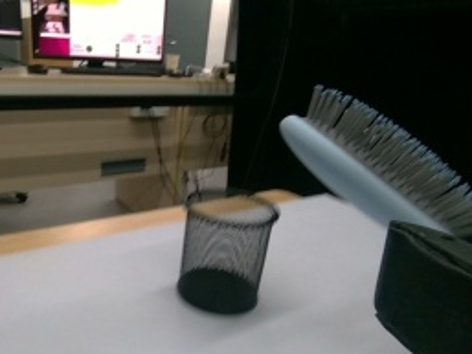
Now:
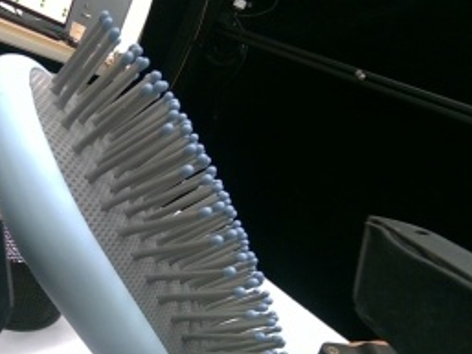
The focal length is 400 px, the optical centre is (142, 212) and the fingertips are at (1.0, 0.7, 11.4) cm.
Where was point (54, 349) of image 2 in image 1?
[273, 322]
